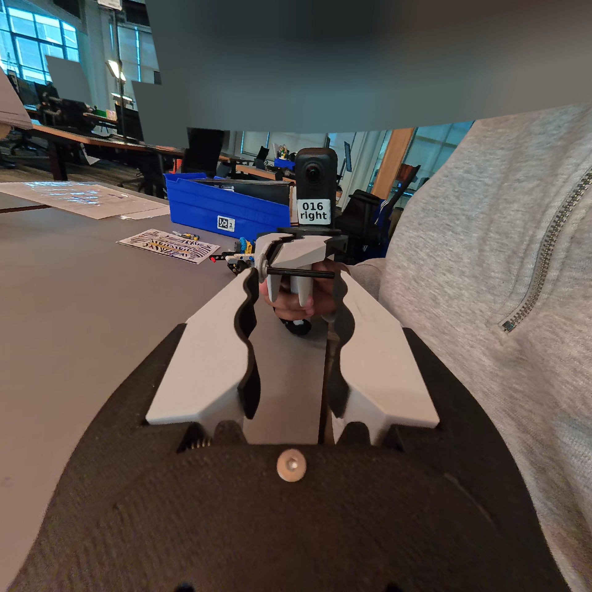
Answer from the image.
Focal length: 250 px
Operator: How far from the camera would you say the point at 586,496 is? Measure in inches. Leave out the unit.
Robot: 3.5
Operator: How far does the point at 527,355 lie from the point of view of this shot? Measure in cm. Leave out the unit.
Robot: 13.1
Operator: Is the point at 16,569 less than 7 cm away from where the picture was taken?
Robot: No.
